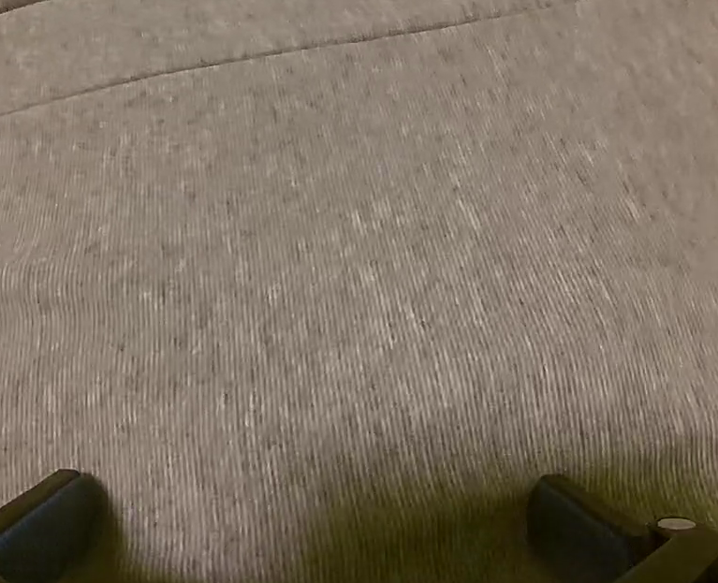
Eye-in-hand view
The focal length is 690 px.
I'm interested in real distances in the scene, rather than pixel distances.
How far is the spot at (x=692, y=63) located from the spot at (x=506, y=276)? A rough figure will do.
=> Approximately 109 millimetres.
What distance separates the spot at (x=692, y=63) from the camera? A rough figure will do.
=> It's about 199 millimetres away.
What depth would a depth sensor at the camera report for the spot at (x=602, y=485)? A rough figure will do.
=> 133 millimetres or so.
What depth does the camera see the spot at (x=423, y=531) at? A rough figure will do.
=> That's 128 millimetres.
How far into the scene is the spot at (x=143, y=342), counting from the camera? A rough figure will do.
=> The depth is 151 millimetres.
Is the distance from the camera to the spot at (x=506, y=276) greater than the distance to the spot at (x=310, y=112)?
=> nope
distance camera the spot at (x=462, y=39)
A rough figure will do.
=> That's 208 millimetres.
